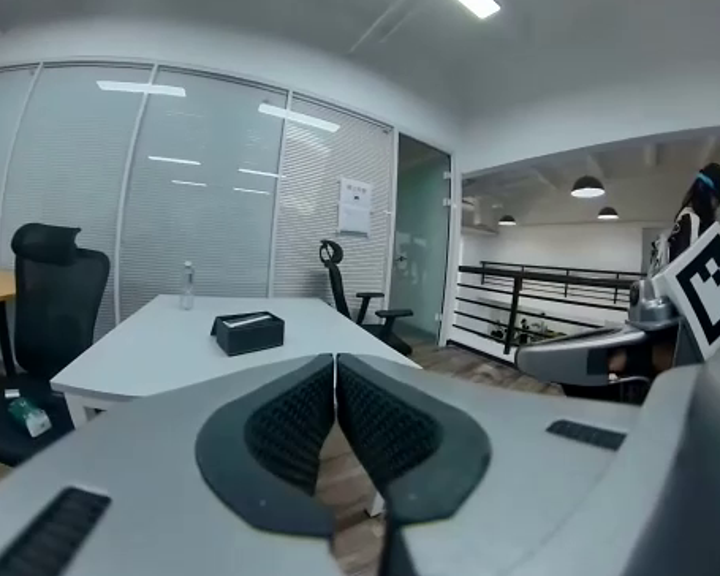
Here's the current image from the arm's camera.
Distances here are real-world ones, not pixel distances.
### Report the point-to-point distance between pixel (x=173, y=219) and pixel (x=442, y=157).
~2.87 metres

### Pixel (x=472, y=214) or pixel (x=483, y=367), which one's closer?
pixel (x=483, y=367)

### I want to know how far pixel (x=223, y=227) is from pixel (x=472, y=214).
~3.92 metres

### Guess how far pixel (x=442, y=157) is from the lens.
~2.58 metres

### Depth-wise, which is further back, pixel (x=358, y=48) or pixel (x=469, y=206)?
pixel (x=469, y=206)

